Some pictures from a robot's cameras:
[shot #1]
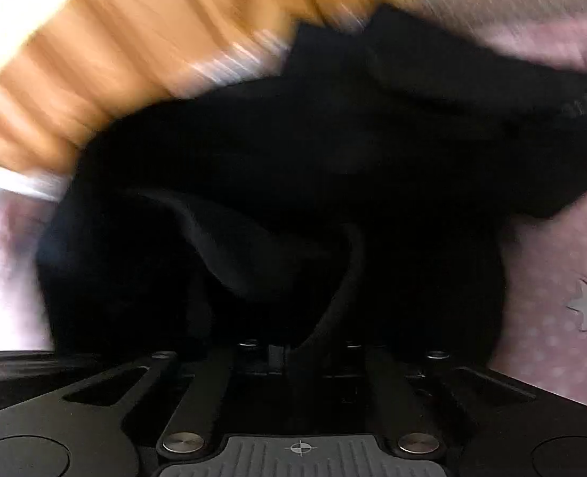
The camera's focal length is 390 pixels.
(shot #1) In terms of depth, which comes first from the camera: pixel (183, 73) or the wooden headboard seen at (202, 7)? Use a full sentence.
Between the wooden headboard seen at (202, 7) and pixel (183, 73), the nearer to the camera turns out to be the wooden headboard seen at (202, 7).
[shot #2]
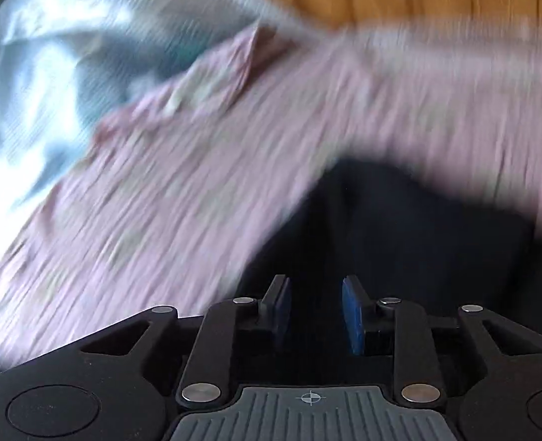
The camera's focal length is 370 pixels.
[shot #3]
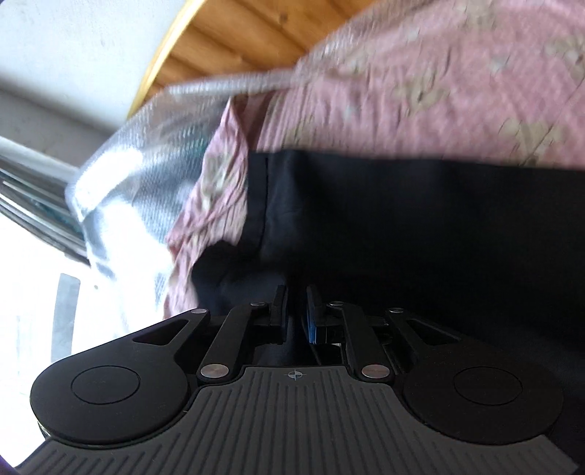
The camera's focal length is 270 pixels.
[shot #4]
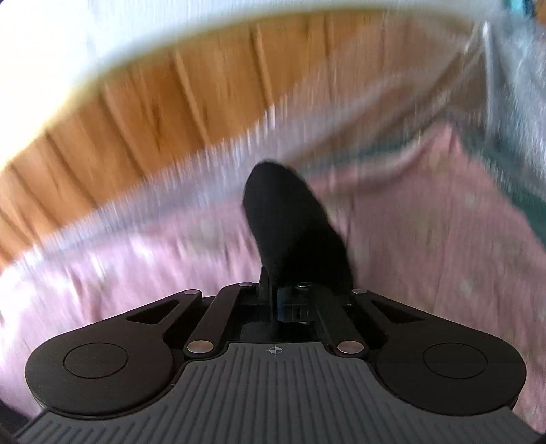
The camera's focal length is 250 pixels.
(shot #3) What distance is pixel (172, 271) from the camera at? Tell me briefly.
Looking through the camera, pixel (172, 271) is about 21.9 inches away.
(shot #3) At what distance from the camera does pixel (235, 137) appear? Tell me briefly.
Pixel (235, 137) has a depth from the camera of 17.1 inches.
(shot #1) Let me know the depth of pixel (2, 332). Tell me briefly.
The camera sees pixel (2, 332) at a depth of 14.4 inches.
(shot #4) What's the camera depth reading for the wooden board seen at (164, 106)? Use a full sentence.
The camera depth at the wooden board seen at (164, 106) is 9.6 inches.
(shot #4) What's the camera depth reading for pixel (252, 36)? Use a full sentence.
As far as I can tell, pixel (252, 36) is 8.8 inches from the camera.
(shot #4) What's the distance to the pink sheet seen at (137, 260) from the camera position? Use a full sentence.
In camera coordinates, the pink sheet seen at (137, 260) has a depth of 11.8 inches.
